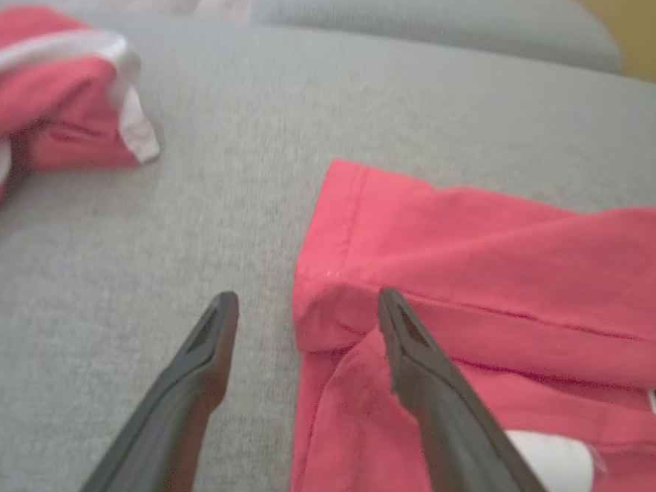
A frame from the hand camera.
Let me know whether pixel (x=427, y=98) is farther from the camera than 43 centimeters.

No

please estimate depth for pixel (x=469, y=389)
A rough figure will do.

7 centimeters

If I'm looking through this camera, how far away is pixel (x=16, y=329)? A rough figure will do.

12 centimeters

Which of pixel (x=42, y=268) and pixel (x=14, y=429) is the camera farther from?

Pixel (x=42, y=268)

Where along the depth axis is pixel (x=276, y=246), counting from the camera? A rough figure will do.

16 centimeters

